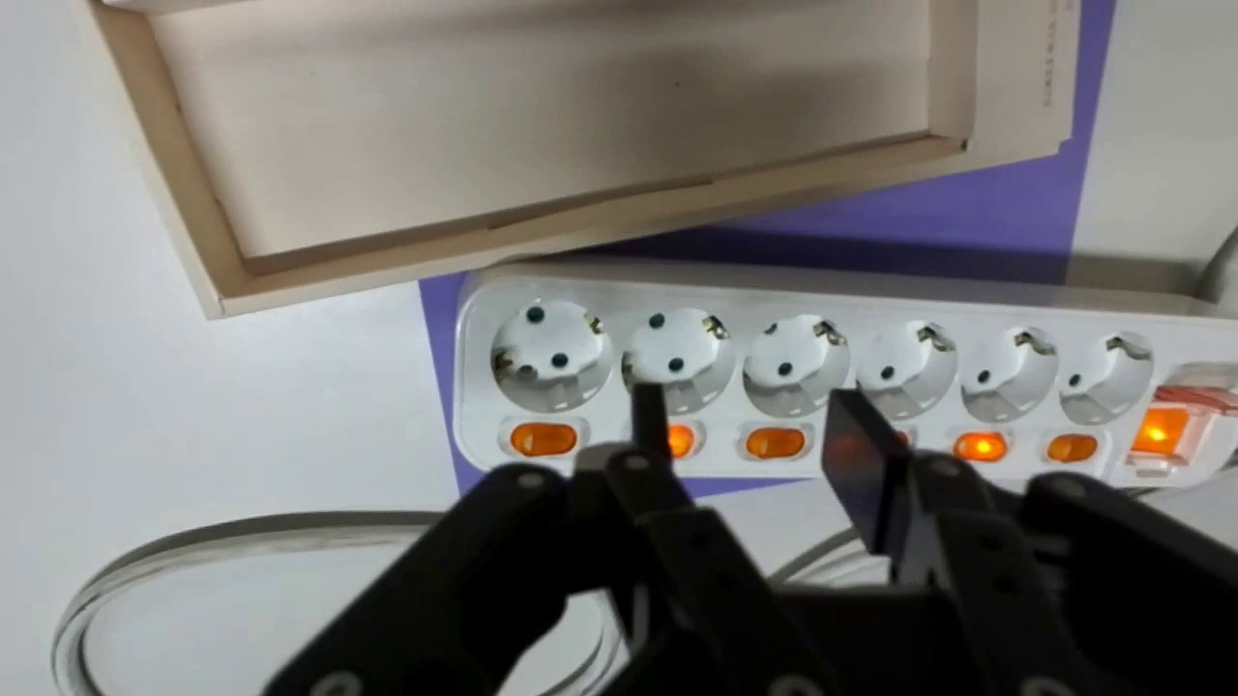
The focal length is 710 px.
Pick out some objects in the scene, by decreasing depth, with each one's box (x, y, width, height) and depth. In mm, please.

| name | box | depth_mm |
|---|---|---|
| white cable | [768, 469, 470, 117] | 332 |
| purple paper sheet | [421, 0, 694, 496] | 284 |
| white cable | [51, 511, 572, 185] | 278 |
| white power strip | [454, 257, 784, 230] | 278 |
| cardboard box | [73, 0, 1005, 317] | 223 |

